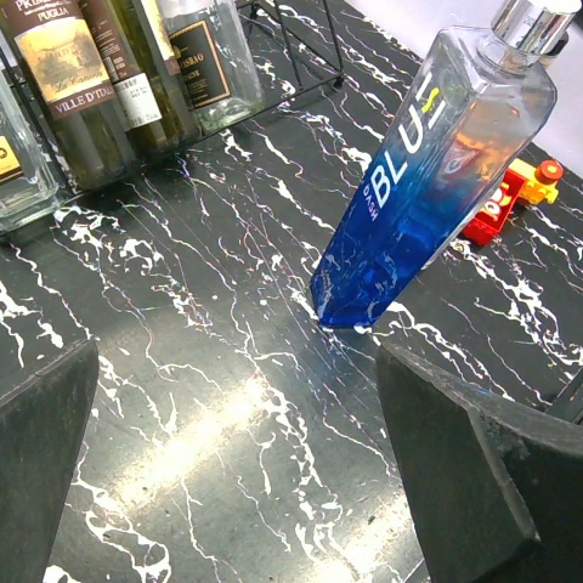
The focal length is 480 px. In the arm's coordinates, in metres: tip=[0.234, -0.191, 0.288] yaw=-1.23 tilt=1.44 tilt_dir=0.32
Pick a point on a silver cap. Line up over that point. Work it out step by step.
Silver cap: at (531, 24)
Where the gripper would land: (183, 498)
Offset right in the picture ≈ 0.137 m
Offset up in the picture ≈ 0.169 m
Picture right, in the arm's axes = (cos(yaw), sin(yaw)) = (cos(-1.23), sin(-1.23)) = (0.334, -0.942)
Picture up, in the arm's axes = (-sin(yaw), cos(yaw)) = (0.942, 0.334)
Move = offset right × picture right + offset up × picture up = 0.137 × (0.334, -0.942) + 0.169 × (0.942, 0.334) = (0.205, -0.073) m
Goal = tip + move = (0.234, -0.191) + (0.205, -0.073) = (0.439, -0.264) m
Length of the move = √(0.205² + (-0.073)²) = 0.218 m
Already lined up (within 0.02 m)? 0.218 ≥ 0.02, so no
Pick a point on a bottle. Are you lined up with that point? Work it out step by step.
Bottle: at (479, 100)
Where the gripper would land: (183, 498)
Offset right in the picture ≈ 0.128 m
Offset up in the picture ≈ 0.156 m
Picture right, in the arm's axes = (cos(yaw), sin(yaw)) = (cos(-1.23), sin(-1.23)) = (0.334, -0.942)
Picture up, in the arm's axes = (-sin(yaw), cos(yaw)) = (0.942, 0.334)
Move = offset right × picture right + offset up × picture up = 0.128 × (0.334, -0.942) + 0.156 × (0.942, 0.334) = (0.190, -0.068) m
Goal = tip + move = (0.234, -0.191) + (0.190, -0.068) = (0.424, -0.259) m
Length of the move = √(0.190² + (-0.068)²) = 0.202 m
Lined up (within 0.02 m)? 0.202 ≥ 0.02, so no
